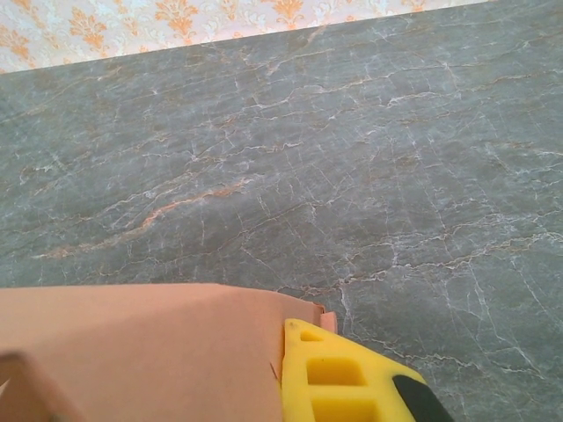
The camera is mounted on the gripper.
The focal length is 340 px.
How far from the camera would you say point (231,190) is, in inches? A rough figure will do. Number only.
10

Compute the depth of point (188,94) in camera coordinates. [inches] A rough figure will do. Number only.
15

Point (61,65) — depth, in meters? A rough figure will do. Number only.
0.51

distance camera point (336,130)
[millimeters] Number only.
279

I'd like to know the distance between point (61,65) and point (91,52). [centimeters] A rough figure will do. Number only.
5

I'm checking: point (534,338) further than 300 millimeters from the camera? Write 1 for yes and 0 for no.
0

